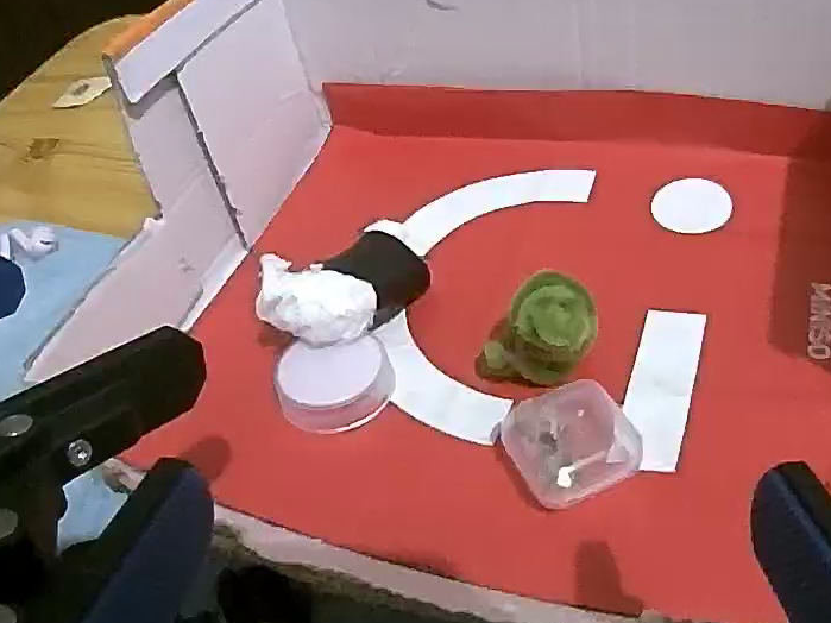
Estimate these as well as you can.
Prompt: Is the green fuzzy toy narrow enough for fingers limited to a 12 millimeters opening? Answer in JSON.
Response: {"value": false}

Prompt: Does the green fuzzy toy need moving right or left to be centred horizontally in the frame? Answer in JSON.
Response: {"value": "left"}

